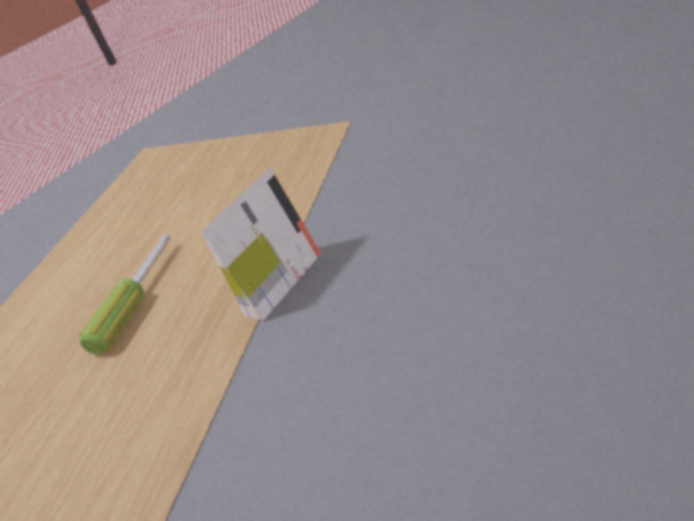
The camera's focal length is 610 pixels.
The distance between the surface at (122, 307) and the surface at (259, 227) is 146 mm.
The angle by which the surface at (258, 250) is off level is 77°.
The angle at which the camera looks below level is 37°.
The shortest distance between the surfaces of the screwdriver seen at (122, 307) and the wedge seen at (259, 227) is 108 mm.
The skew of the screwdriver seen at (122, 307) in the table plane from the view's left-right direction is 77°.
